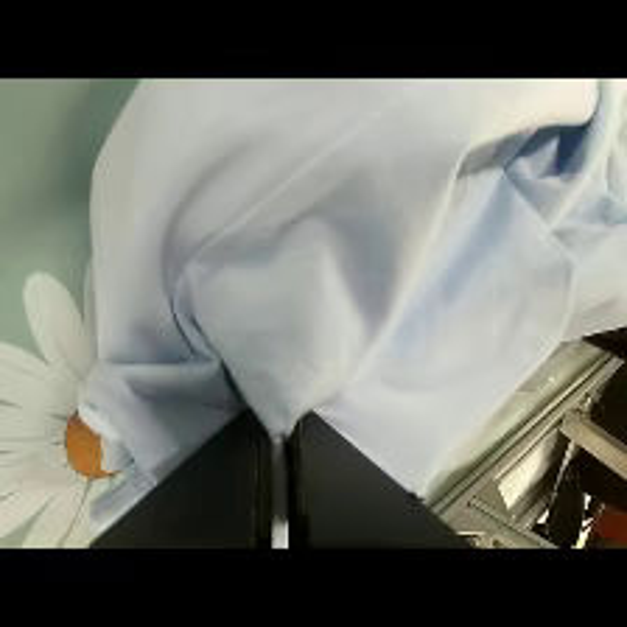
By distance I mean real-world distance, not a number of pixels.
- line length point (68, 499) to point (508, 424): 0.37 m.
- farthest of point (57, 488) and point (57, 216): Point (57, 488).
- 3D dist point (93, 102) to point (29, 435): 0.09 m.
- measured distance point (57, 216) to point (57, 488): 0.08 m.
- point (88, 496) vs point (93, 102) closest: Point (93, 102).
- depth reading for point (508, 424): 0.50 m.
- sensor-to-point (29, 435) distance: 0.19 m.
